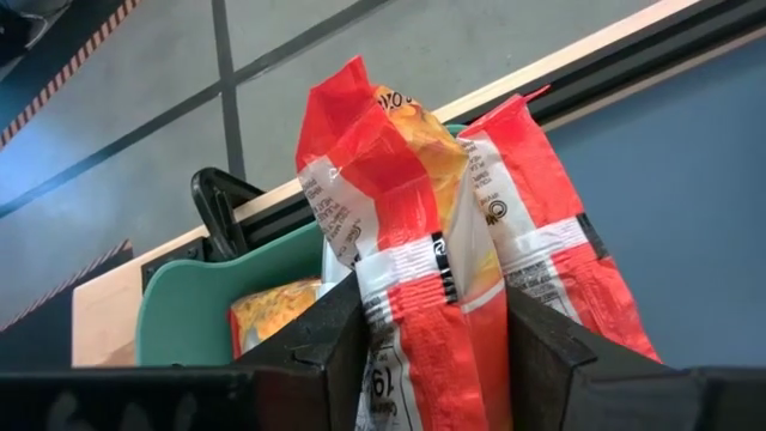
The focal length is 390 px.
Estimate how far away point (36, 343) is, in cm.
169.3
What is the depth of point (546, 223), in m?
0.108
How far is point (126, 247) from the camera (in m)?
1.605
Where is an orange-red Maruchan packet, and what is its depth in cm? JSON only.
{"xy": [381, 161], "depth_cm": 8.7}
